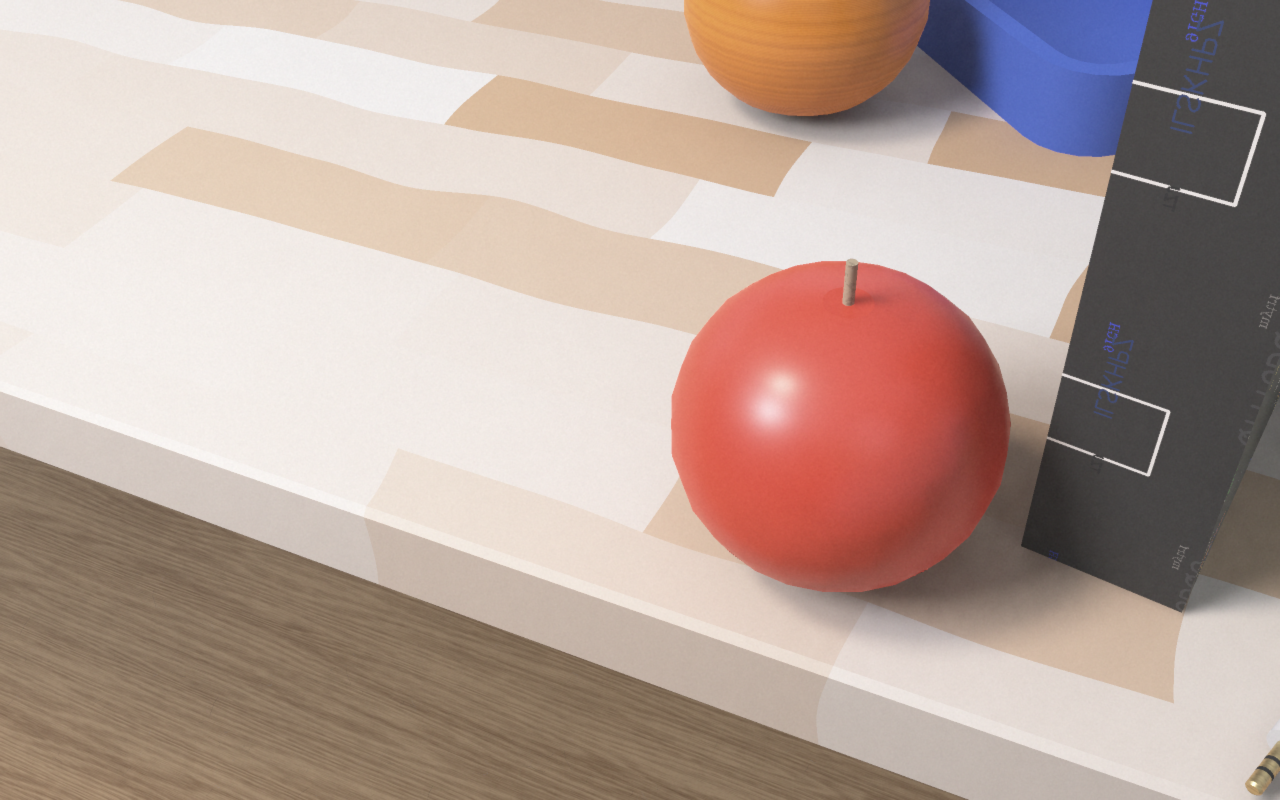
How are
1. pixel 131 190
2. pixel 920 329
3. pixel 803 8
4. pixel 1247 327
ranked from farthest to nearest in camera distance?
1. pixel 131 190
2. pixel 803 8
3. pixel 920 329
4. pixel 1247 327

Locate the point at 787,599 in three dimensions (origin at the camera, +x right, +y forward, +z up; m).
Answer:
(0.034, 0.300, -0.046)

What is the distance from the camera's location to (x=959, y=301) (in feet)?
1.254

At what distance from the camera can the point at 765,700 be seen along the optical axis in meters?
0.302

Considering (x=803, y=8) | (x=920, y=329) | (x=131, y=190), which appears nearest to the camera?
(x=920, y=329)

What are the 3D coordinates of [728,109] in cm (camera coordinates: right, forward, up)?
(3.2, 47.1, 10.5)

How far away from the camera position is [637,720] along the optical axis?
1.231 meters

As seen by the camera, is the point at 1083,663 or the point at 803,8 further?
the point at 803,8

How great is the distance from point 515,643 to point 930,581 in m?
1.038

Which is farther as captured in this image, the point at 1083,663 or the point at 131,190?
the point at 131,190

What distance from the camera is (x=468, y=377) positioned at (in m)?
0.363

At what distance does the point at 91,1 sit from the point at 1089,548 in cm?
47.2

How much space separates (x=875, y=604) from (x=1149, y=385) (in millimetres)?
78

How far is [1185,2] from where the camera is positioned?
0.216m

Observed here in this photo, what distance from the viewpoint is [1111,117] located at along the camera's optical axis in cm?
43.0

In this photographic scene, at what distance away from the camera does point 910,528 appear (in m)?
0.264

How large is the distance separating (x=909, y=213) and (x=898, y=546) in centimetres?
17.9

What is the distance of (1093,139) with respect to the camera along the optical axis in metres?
0.435

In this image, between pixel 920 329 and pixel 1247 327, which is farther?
pixel 920 329

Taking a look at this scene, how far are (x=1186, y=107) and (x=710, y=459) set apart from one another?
11.2 cm

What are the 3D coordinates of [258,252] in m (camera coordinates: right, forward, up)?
(-0.121, 0.412, 0.047)

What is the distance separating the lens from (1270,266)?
23.4 centimetres

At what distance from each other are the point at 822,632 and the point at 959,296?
13.4 centimetres
